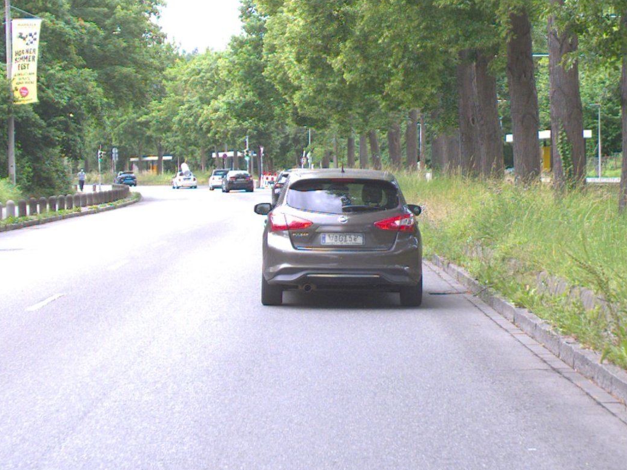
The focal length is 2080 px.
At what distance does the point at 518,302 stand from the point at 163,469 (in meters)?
11.8

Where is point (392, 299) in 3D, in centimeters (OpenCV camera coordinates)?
(91, 74, 2385)

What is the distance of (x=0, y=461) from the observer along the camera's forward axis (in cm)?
1069

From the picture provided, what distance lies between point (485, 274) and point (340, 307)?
4699 millimetres

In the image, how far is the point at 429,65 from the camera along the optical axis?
52.6 meters

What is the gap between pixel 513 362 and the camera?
54.0ft

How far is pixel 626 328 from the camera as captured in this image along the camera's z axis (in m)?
14.7

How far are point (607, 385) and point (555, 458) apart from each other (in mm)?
3825

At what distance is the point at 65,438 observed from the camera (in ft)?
38.0

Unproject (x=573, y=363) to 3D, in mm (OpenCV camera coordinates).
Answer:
(2048, 1003, 16338)

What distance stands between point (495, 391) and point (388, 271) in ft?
24.5

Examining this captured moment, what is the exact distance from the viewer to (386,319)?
2093cm

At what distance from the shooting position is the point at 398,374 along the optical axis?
1534 cm

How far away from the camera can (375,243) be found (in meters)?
21.7

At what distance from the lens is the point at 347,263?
21.6 m

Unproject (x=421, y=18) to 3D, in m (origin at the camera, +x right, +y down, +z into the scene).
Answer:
(2.31, -4.61, 44.45)
